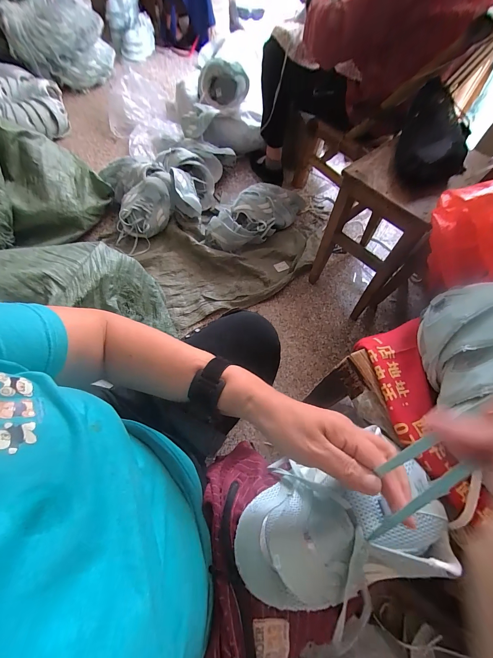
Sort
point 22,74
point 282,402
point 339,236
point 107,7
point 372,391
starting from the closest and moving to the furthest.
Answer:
point 282,402
point 372,391
point 339,236
point 22,74
point 107,7

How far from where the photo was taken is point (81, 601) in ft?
0.51

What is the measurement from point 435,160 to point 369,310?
0.48 m

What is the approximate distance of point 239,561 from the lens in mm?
300

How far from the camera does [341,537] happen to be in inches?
11.06

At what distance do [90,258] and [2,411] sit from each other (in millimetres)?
758

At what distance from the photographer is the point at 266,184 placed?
3.402 feet

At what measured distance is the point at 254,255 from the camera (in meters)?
1.05

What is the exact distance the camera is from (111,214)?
1.14m

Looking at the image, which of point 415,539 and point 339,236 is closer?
point 415,539

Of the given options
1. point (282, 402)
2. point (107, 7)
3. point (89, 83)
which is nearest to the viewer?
point (282, 402)

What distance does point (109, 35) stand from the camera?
1.87 meters

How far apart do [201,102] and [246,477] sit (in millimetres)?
1528

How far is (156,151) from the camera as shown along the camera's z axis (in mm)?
1283

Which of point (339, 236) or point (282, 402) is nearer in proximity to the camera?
point (282, 402)

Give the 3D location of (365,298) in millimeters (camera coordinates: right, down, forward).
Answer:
(370, -93, 869)

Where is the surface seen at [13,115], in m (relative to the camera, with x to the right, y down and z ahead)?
(-1.051, -0.961, 1.260)

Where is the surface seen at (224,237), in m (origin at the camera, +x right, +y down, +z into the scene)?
(-0.078, -0.329, 1.010)

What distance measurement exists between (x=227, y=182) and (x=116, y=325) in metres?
1.17

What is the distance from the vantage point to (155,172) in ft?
3.50

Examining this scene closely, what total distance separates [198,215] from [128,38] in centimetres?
168.2

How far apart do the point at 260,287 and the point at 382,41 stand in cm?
70.4

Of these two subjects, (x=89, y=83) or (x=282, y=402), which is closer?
(x=282, y=402)
